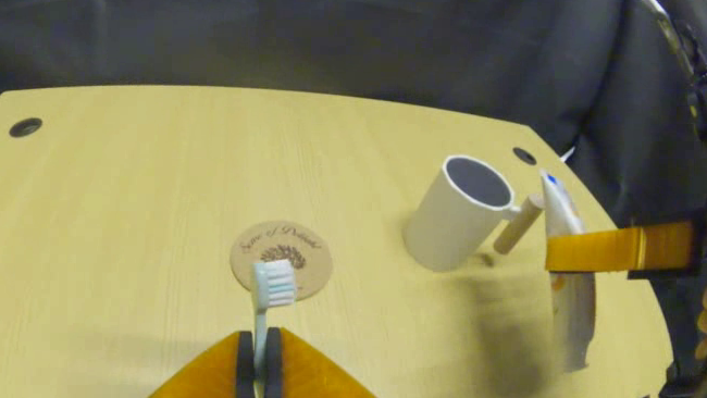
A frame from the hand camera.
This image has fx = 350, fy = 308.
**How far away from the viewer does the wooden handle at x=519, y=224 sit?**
about 14.3 in

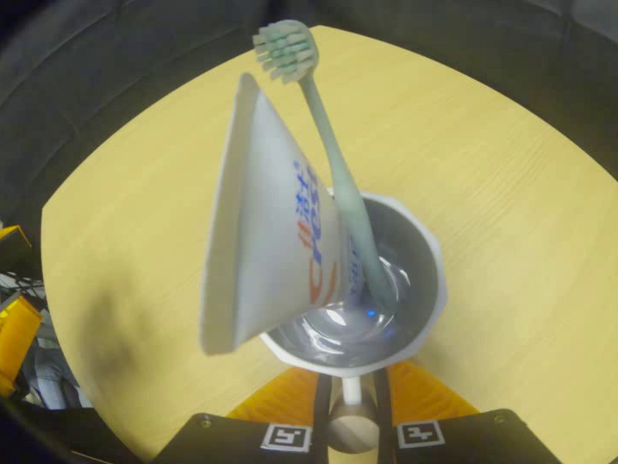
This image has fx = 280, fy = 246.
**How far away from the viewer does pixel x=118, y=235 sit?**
about 11.9 in

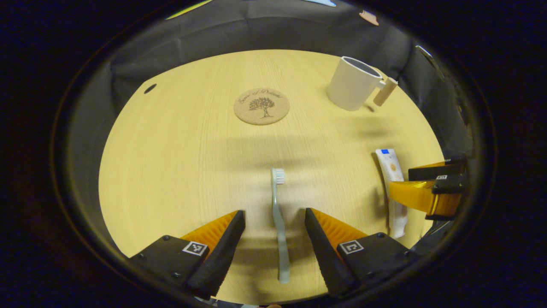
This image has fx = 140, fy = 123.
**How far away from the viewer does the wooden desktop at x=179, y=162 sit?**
about 6.9 in

